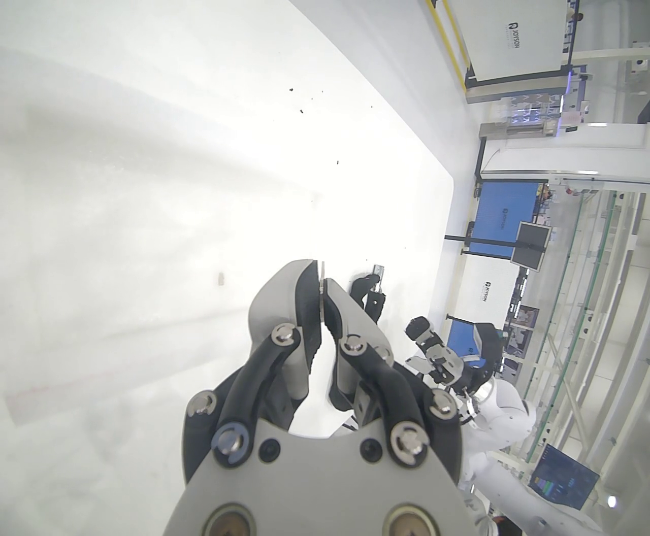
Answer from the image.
**Question:** How far away does the surface at 524,465 sit from the point where this was shot?
**Answer:** 413.7 cm

**Question:** Say how much deeper the surface at 465,43 sits than the surface at 452,451.
**Answer:** 237.5 cm

**Question:** For this image, determine the depth of the surface at 317,455.
**Answer:** 5.8 cm

